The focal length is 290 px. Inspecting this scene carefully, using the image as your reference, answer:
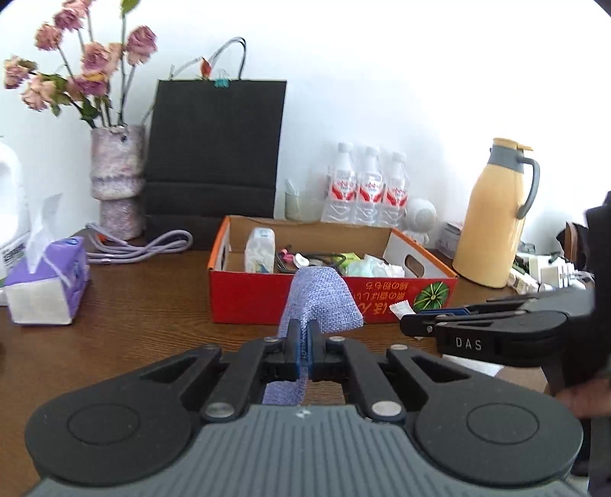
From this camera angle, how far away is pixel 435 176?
0.65 m

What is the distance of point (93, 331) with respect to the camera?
26.3cm

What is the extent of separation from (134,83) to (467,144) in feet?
2.76

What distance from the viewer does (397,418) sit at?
0.180 ft

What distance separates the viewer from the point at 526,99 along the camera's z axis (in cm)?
58.0

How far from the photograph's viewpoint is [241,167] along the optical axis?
0.49 m

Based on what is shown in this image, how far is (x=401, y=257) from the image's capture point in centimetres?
51.9

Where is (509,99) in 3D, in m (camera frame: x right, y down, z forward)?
(0.606, -0.460, 0.580)

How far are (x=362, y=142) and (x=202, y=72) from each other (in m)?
0.38

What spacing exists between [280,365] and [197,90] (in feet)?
1.70

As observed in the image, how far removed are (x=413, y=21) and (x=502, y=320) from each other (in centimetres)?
73.0

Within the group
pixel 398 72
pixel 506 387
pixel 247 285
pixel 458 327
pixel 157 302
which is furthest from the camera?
pixel 398 72

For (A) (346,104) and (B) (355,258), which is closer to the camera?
(B) (355,258)

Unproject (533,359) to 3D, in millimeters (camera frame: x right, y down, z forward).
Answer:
(117, 53, 103)

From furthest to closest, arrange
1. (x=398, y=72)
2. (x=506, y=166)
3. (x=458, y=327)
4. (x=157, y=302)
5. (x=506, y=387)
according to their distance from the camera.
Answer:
(x=398, y=72), (x=506, y=166), (x=157, y=302), (x=458, y=327), (x=506, y=387)

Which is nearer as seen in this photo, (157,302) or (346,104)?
(157,302)

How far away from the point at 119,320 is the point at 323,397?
25.6cm

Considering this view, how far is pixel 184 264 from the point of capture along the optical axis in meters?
0.46

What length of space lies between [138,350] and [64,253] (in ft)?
0.56

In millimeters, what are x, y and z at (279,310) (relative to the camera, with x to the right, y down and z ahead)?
(-29, 64, 331)

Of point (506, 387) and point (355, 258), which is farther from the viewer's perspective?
point (355, 258)

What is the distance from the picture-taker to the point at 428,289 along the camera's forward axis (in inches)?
13.96

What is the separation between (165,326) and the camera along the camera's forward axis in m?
0.30
